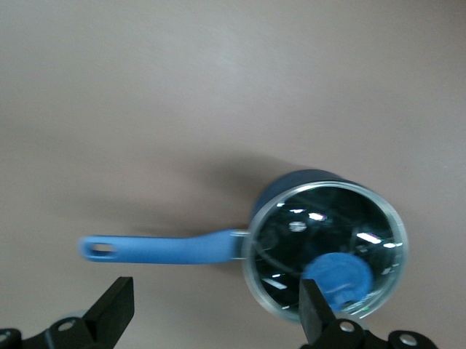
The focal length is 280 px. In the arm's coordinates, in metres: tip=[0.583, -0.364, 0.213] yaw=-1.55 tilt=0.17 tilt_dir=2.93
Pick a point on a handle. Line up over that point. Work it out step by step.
Handle: pixel (167, 249)
Spot straight below the gripper: (233, 182)
Error right in the picture ≈ -0.067 m
Error up in the picture ≈ -0.046 m
Picture right, in the arm's axes = (cos(yaw), sin(yaw)) = (cos(-1.55), sin(-1.55)) = (0.021, -1.000)
Picture up, in the arm's axes = (-sin(yaw), cos(yaw)) = (1.000, 0.021)
Move = error right × picture right + error up × picture up = -0.067 × (0.021, -1.000) + (-0.046) × (1.000, 0.021) = (-0.047, 0.066) m
Target = tip + move = (0.583, -0.364) + (-0.047, 0.066) = (0.536, -0.298) m
Length of the move = √((-0.047)² + 0.066²) = 0.081 m
Already lined up (within 0.02 m)? 0.081 ≥ 0.02, so no
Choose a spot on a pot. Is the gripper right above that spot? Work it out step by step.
Pot: pixel (295, 185)
Spot straight below the gripper: (233, 182)
Error right in the picture ≈ 0.069 m
Error up in the picture ≈ 0.017 m
Picture right, in the arm's axes = (cos(yaw), sin(yaw)) = (cos(-1.55), sin(-1.55)) = (0.021, -1.000)
Picture up, in the arm's axes = (-sin(yaw), cos(yaw)) = (1.000, 0.021)
Move = error right × picture right + error up × picture up = 0.069 × (0.021, -1.000) + 0.017 × (1.000, 0.021) = (0.018, -0.069) m
Target = tip + move = (0.583, -0.364) + (0.018, -0.069) = (0.601, -0.433) m
Length of the move = √(0.018² + (-0.069)²) = 0.071 m
Lined up (within 0.02 m)? 0.071 ≥ 0.02, so no
